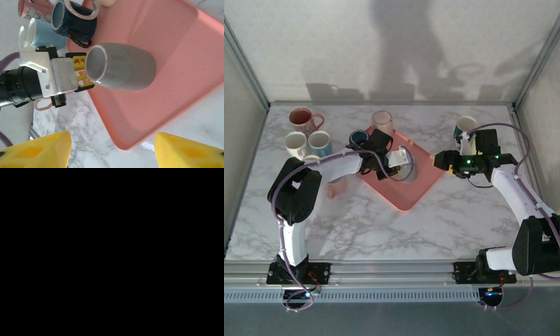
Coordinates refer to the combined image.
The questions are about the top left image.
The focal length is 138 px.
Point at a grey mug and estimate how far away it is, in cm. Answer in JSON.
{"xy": [122, 67], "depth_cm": 19.3}
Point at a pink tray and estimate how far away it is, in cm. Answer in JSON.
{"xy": [175, 70], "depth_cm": 21.5}
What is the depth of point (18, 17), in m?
0.667
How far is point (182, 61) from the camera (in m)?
0.208
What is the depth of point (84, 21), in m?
0.331
